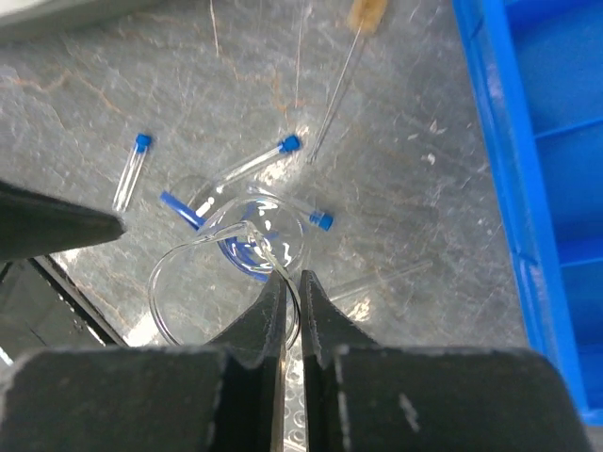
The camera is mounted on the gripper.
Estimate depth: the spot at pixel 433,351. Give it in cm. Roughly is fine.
3 cm
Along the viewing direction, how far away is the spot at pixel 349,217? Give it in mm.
321 mm
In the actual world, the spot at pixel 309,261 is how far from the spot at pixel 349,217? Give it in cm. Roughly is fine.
5 cm
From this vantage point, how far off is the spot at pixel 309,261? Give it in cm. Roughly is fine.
33 cm
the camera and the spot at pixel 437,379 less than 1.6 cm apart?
no
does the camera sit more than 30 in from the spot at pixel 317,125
no
